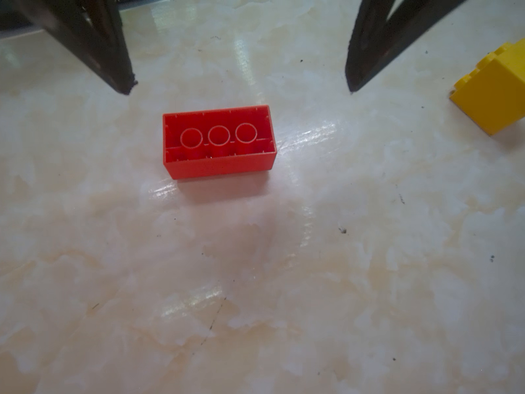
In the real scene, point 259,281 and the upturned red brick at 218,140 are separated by 8.0 cm, point to point.
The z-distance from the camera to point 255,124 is 13.3 cm.
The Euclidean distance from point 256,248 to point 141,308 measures 7.1 cm.
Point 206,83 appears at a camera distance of 16.6 cm.
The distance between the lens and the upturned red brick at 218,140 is 13.0 cm.
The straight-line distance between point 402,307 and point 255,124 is 12.9 cm.
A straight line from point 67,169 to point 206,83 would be 11.1 cm long.
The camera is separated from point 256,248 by 13.2 cm.
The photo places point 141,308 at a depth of 11.4 cm.
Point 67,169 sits 13.3 cm from the camera.
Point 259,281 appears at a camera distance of 12.6 cm.
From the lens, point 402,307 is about 13.1 cm away.
